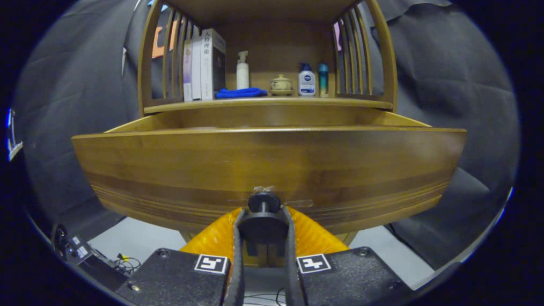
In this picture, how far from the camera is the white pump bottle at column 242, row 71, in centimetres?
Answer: approximately 53.6 cm
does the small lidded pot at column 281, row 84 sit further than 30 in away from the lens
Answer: no
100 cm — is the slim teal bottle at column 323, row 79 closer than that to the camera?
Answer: yes
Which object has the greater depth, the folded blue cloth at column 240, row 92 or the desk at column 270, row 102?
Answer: the folded blue cloth
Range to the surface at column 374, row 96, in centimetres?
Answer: approximately 34.0 cm
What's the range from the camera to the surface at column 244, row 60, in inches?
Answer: approximately 21.2 in
